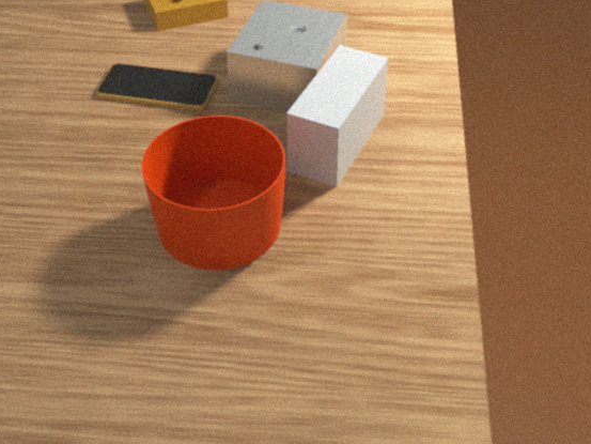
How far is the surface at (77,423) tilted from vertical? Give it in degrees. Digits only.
90

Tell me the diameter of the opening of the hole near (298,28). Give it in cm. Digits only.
2.0

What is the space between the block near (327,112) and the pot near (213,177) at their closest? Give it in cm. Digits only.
4.0

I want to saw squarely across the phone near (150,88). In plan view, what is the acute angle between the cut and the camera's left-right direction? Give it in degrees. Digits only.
77

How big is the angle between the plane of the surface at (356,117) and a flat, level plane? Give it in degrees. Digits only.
90

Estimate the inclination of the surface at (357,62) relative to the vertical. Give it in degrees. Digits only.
90

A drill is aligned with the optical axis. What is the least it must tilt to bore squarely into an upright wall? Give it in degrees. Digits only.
45

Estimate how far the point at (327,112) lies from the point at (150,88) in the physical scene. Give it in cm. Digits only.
27.3

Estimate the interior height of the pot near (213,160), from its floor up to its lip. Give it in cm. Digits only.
8.5

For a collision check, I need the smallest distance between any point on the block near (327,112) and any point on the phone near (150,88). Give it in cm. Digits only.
14.1

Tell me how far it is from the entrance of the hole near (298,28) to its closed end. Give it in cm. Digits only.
0.6

